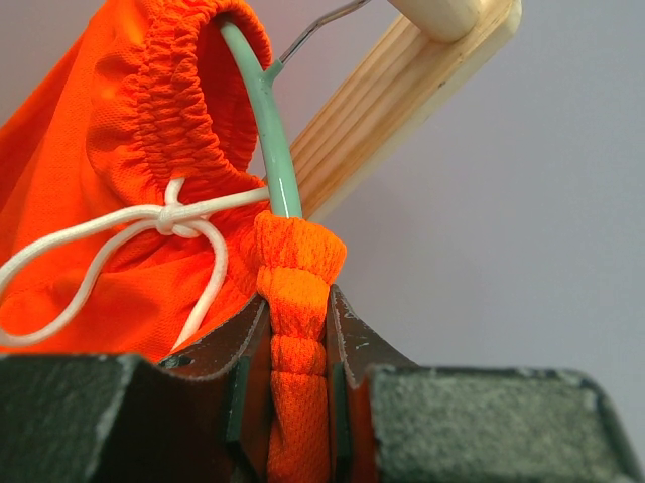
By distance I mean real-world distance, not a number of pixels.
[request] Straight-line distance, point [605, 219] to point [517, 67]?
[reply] Approx. 16.5 cm.
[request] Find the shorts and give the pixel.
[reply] [297, 272]
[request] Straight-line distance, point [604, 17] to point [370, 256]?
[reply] Approx. 27.9 cm.
